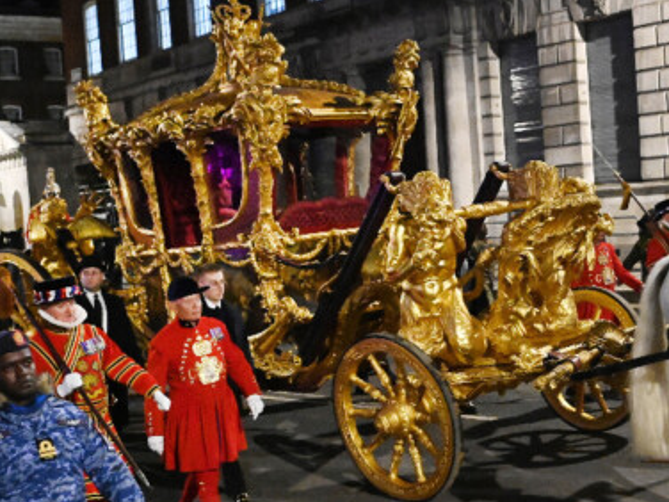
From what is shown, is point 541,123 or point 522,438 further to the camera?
point 541,123

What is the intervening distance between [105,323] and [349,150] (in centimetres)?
314

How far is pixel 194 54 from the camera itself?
1356 inches

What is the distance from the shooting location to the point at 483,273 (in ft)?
28.5

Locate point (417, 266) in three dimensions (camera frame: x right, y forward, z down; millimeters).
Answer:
(536, 7486, 98)

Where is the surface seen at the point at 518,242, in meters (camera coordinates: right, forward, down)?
(1.20, 7.47, -0.05)

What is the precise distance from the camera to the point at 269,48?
10.0 meters

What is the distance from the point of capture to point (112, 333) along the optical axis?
36.3ft

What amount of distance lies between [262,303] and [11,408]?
17.7 feet

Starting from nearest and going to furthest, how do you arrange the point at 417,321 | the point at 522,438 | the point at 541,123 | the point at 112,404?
1. the point at 417,321
2. the point at 522,438
3. the point at 112,404
4. the point at 541,123

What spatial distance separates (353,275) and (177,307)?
156 centimetres

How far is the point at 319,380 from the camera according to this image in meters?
8.86

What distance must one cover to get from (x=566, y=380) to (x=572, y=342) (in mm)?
469

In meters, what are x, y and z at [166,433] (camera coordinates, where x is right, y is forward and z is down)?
(-1.02, 7.19, 1.12)

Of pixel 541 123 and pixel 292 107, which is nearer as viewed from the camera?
pixel 292 107

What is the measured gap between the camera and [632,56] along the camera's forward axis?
21.7 m

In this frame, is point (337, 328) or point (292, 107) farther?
point (292, 107)

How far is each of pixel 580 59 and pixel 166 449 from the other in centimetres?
1718

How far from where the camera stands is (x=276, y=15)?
3144 cm

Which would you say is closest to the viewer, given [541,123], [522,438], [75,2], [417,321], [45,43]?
[417,321]

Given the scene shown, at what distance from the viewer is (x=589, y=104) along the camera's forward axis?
22.7m

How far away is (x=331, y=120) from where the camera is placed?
36.1 ft

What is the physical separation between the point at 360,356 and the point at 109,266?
5793 millimetres
